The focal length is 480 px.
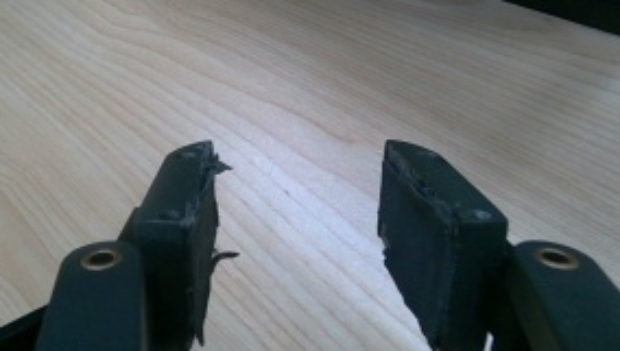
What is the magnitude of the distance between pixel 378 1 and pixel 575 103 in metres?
0.100

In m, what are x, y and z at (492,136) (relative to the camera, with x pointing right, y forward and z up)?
(0.070, 0.192, 0.016)

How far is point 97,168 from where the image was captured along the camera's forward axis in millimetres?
218

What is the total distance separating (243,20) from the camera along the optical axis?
9.74 inches

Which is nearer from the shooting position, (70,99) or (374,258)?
(374,258)

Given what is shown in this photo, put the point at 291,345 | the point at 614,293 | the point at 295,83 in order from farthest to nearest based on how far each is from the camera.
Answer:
the point at 295,83 → the point at 291,345 → the point at 614,293

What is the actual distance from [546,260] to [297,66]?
170 mm

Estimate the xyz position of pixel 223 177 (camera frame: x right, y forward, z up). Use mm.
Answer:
(-38, 203, -1)

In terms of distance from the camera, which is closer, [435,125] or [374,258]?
[374,258]

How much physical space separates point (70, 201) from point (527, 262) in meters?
0.200

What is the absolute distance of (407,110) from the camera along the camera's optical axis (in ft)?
0.669

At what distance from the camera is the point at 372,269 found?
17.5 centimetres

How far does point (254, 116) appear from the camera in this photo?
216mm

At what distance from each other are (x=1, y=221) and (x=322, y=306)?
6.26 inches

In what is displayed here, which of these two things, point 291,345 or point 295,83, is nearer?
point 291,345

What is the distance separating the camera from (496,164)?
0.186 m

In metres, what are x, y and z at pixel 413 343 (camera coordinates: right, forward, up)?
(0.033, 0.162, -0.055)

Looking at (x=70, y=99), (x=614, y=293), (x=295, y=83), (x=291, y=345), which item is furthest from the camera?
(x=70, y=99)

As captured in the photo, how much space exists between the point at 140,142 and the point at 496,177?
0.155m

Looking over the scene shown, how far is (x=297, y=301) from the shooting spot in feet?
0.570

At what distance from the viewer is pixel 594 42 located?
0.204m

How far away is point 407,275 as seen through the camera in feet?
0.303

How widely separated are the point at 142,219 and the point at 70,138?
0.188 m
